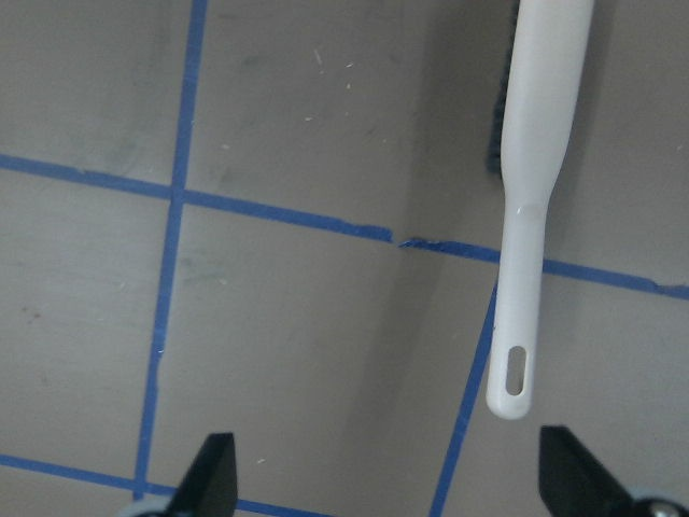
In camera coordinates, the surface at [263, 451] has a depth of 391 millimeters.
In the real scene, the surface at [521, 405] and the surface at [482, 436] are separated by 118 millimeters, point to point.
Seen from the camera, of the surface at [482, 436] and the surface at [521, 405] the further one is the surface at [482, 436].
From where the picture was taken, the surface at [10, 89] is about 335 millimeters away.
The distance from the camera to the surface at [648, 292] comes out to 353 millimeters.
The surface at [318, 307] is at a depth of 363 millimeters.
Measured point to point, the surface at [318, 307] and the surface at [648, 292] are 235 millimeters apart.
